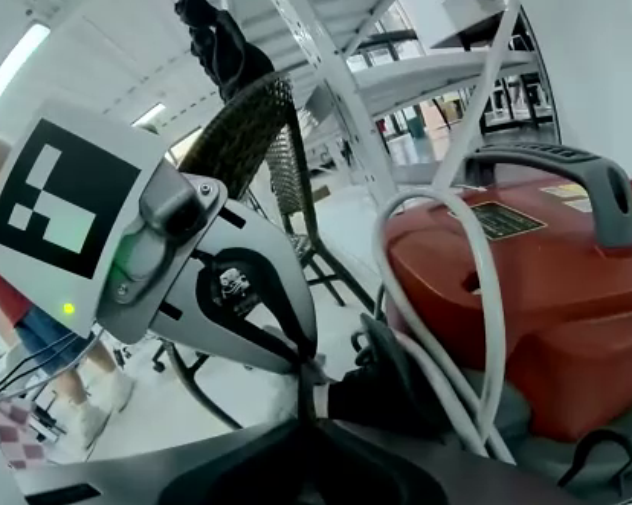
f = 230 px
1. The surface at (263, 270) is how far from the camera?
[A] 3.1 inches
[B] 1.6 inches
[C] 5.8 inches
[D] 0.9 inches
[C] 5.8 inches
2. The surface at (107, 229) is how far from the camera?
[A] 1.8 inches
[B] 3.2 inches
[B] 3.2 inches
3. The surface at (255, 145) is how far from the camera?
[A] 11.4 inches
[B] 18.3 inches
[A] 11.4 inches
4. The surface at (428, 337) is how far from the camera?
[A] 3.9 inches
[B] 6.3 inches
[A] 3.9 inches
